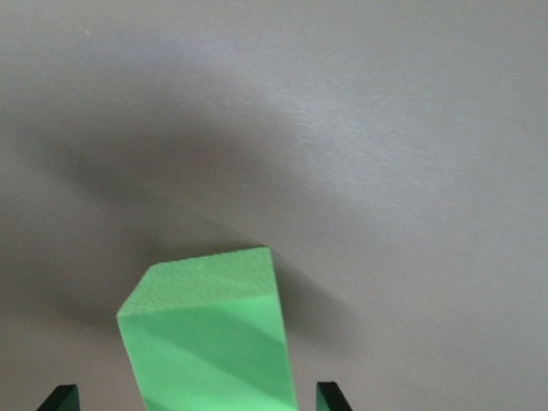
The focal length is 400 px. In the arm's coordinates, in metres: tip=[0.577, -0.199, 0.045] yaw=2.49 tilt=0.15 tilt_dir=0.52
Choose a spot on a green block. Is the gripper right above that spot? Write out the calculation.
Green block: at (201, 323)
Where the gripper would land: (199, 388)
Gap right in the picture ≈ 0.003 m
Gap up in the picture ≈ 0.034 m
Picture right, in the arm's axes = (cos(yaw), sin(yaw)) = (cos(2.49), sin(2.49)) = (-0.795, 0.606)
Picture up, in the arm's axes = (-sin(yaw), cos(yaw)) = (-0.606, -0.795)
Move = gap right × picture right + gap up × picture up = 0.003 × (-0.795, 0.606) + 0.034 × (-0.606, -0.795) = (-0.023, -0.025) m
Goal = tip + move = (0.577, -0.199) + (-0.023, -0.025) = (0.554, -0.224) m
Distance to move = √((-0.023)² + (-0.025)²) = 0.034 m
Lined up (within 0.02 m)? 0.034 ≥ 0.02, so no
